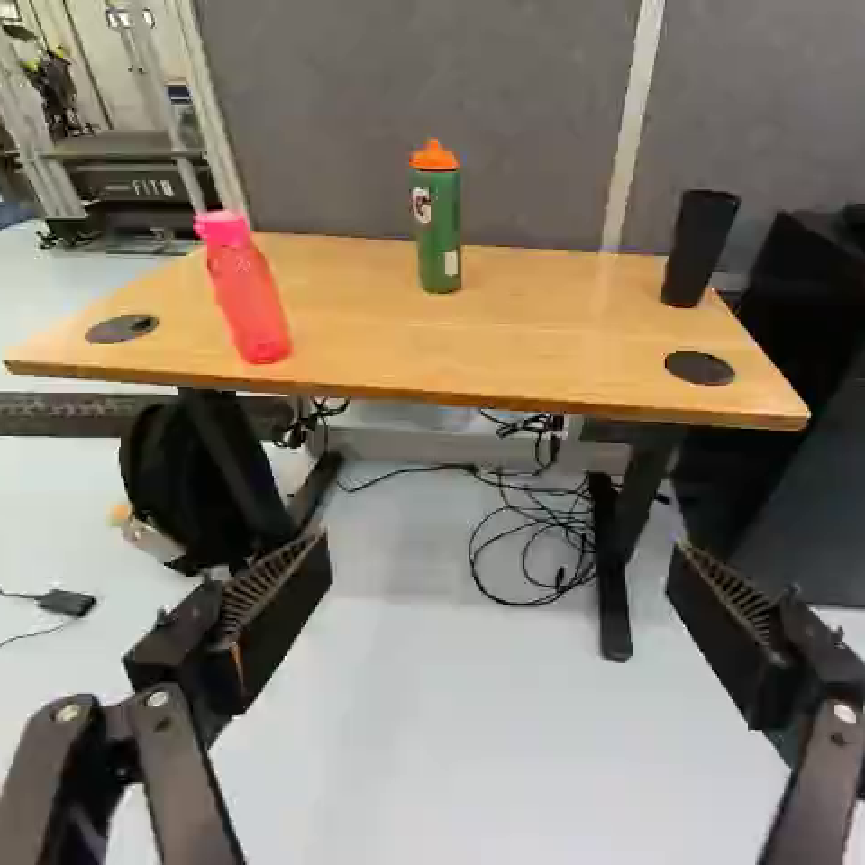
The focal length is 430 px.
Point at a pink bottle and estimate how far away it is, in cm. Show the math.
Pixel: (249, 298)
Endpoints: (215, 296), (273, 275)
Apparent span = √((273 − 215)² + (296 − 275)²) = 62 px
Actual span ≈ 7.3 cm
Distance from the camera = focal length × actual span / apparent span = 430 × 7.3 / 62 = 50.6 cm
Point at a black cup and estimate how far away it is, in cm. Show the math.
Pixel: (700, 251)
Endpoints: (672, 243), (720, 254)
Apparent span = √((720 − 672)² + (254 − 243)²) = 49 px
Actual span ≈ 7.7 cm
Distance from the camera = focal length × actual span / apparent span = 430 × 7.7 / 49 = 67.6 cm
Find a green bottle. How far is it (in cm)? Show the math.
Pixel: (440, 226)
Endpoints: (411, 215), (460, 215)
Apparent span = 460 − 411 = 49 px
Actual span ≈ 7.9 cm
Distance from the camera = focal length × actual span / apparent span = 430 × 7.9 / 49 = 69.3 cm
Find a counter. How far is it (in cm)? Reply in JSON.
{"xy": [483, 343], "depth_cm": 64.0}
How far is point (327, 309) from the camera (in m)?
0.71
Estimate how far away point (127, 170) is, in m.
2.67
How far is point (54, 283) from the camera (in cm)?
258.9
